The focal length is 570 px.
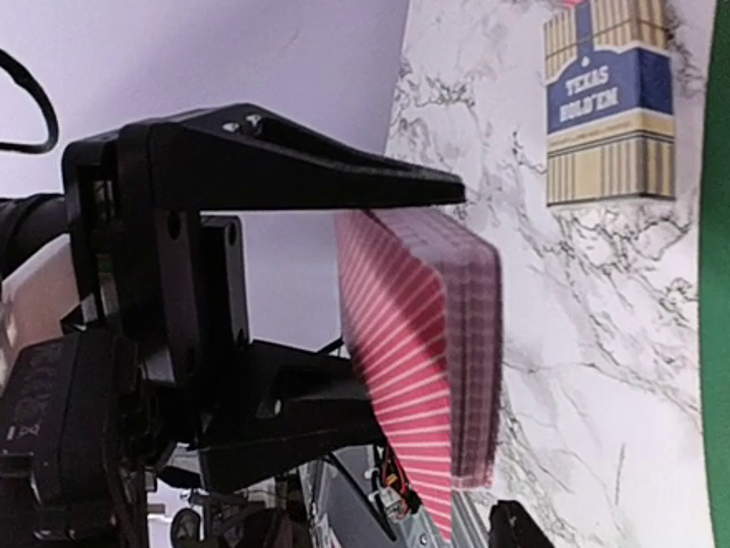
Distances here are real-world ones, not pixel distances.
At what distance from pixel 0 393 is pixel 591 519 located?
241 millimetres

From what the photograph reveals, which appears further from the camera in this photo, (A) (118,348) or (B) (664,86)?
(B) (664,86)

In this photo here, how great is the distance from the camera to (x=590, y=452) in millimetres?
239

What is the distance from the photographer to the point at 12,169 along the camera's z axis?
53.2 cm

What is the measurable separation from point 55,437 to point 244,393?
0.347 ft

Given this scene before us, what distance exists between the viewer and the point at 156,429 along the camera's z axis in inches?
6.43

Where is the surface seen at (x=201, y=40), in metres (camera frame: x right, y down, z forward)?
(-0.163, -0.228, 0.515)

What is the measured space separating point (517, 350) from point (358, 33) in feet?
1.233

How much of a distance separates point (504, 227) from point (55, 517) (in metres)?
0.294

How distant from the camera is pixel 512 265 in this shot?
318mm

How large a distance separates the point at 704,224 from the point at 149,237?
0.586 ft

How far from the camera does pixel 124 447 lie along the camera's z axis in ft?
0.321

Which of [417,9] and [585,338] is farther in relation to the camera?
[417,9]

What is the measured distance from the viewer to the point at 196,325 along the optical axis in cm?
15.8

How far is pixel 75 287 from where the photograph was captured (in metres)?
0.139

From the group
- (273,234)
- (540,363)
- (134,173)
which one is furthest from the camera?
(273,234)

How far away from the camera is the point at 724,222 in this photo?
0.168 metres

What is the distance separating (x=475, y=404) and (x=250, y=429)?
0.073 metres

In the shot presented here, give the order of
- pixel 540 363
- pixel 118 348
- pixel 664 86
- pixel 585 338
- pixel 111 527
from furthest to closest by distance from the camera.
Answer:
pixel 540 363
pixel 585 338
pixel 664 86
pixel 118 348
pixel 111 527

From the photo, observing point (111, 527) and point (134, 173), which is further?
point (134, 173)

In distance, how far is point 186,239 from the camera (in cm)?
14.8

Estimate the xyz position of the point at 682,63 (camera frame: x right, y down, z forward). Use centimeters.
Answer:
(12.2, -8.0, 18.5)

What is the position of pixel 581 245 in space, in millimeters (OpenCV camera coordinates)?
(101, -13, 254)
